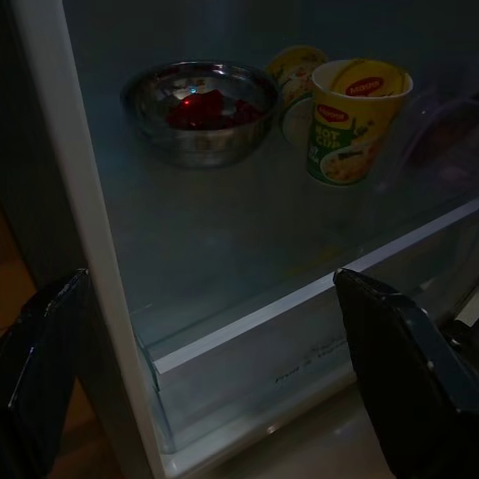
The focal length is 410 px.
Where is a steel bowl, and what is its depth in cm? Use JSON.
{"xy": [157, 90], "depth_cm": 48.5}
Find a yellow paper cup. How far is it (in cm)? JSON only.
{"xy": [349, 127], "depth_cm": 38.9}
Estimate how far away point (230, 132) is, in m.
0.437
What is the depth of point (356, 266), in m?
0.382
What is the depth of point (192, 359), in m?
0.324
